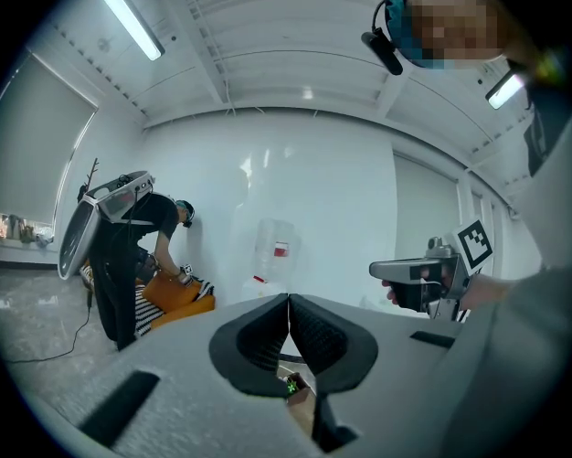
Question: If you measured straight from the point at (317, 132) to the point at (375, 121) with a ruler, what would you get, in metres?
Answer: approx 0.72 m

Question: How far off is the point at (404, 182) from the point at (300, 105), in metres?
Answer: My estimate is 1.55 m.

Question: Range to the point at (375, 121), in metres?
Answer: 1.18 m or so.

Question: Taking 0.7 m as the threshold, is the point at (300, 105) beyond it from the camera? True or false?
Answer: true

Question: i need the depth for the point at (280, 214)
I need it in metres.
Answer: Approximately 1.25 m.

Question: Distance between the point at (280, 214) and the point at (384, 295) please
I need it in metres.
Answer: 1.27 m or so.

